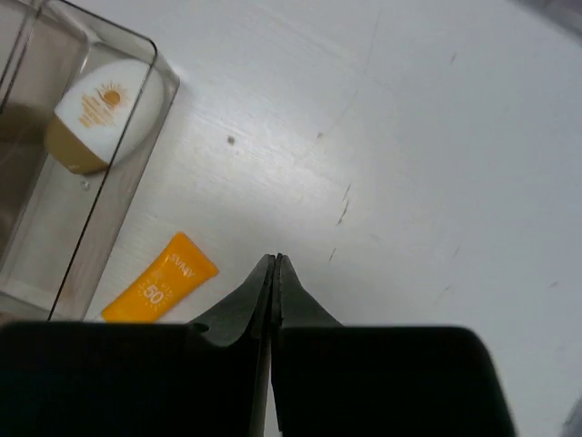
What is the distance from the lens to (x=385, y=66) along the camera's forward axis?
294mm

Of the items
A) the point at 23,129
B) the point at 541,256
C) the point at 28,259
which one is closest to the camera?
the point at 23,129

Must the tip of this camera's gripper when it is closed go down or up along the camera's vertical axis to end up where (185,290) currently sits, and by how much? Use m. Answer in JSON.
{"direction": "down", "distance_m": 0.037}

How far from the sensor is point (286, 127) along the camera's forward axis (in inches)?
11.54

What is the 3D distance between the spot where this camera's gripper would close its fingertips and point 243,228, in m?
0.152

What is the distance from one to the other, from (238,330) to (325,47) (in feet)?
0.903

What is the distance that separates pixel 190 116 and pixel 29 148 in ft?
0.401

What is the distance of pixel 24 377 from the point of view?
0.031 meters

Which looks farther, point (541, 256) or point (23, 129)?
point (541, 256)

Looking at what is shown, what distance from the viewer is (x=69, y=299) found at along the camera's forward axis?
0.293 m

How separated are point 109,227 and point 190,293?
0.086m

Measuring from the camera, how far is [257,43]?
287 mm

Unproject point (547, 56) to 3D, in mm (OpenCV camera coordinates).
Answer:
(219, -142, 300)

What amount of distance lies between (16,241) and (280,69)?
257 mm

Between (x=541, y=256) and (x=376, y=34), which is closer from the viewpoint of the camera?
(x=376, y=34)

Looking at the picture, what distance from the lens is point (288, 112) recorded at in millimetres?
292

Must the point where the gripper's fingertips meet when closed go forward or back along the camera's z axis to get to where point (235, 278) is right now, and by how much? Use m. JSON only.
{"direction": "forward", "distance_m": 0.150}

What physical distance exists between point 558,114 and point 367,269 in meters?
0.213

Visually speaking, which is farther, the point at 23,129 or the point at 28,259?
the point at 28,259

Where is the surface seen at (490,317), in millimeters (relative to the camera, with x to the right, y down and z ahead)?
(177, 83, 313)

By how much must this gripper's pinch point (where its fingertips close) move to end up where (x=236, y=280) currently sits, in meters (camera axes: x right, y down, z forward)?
(-0.039, 0.031, 0.150)

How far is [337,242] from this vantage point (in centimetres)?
30.2

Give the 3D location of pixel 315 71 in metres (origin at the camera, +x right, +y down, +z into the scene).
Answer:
(0.020, -0.125, 0.291)

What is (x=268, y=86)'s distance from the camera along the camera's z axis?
290mm

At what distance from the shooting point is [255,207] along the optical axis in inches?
11.66

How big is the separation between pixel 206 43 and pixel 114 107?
0.295 feet

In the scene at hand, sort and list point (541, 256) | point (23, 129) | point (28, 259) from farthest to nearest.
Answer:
point (541, 256)
point (28, 259)
point (23, 129)
